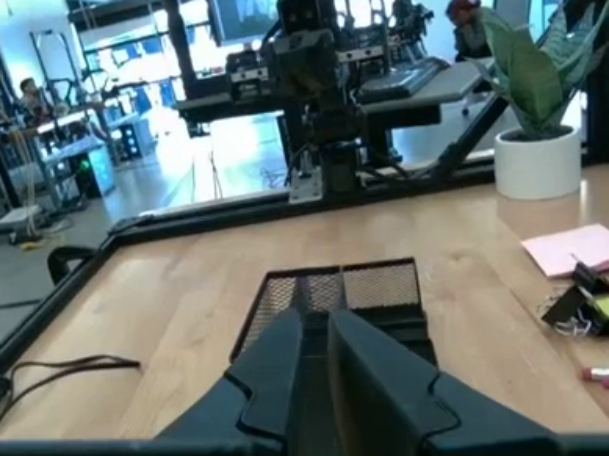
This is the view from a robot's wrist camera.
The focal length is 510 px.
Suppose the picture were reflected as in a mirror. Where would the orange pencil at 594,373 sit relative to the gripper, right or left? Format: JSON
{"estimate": "left"}

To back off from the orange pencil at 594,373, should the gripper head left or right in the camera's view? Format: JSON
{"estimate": "left"}

